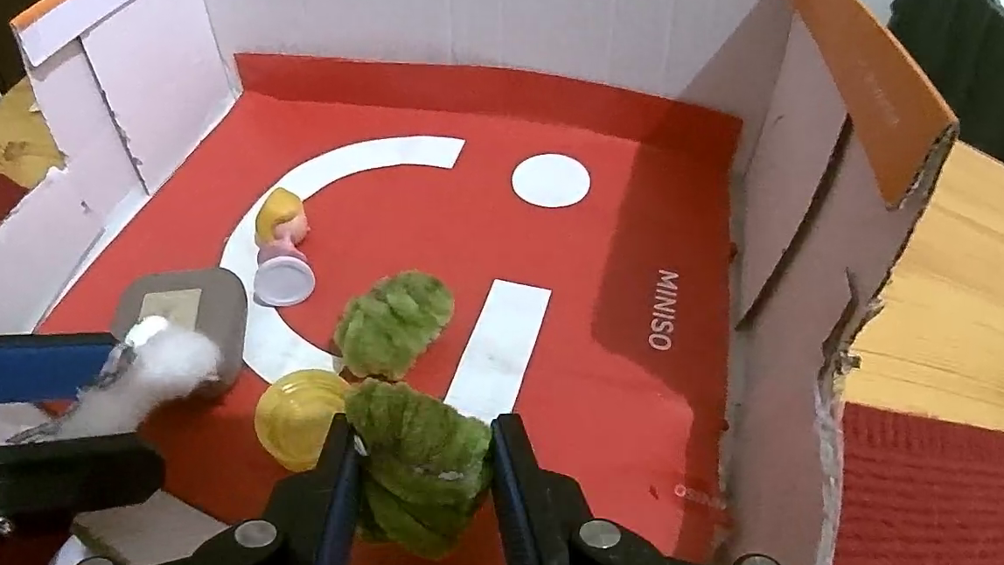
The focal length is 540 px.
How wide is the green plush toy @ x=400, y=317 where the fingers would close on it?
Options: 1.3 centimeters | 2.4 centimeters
2.4 centimeters
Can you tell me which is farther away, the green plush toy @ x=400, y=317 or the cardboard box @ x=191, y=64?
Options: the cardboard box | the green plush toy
the cardboard box
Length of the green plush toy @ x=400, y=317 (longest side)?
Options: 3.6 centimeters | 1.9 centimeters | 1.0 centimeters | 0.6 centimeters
3.6 centimeters
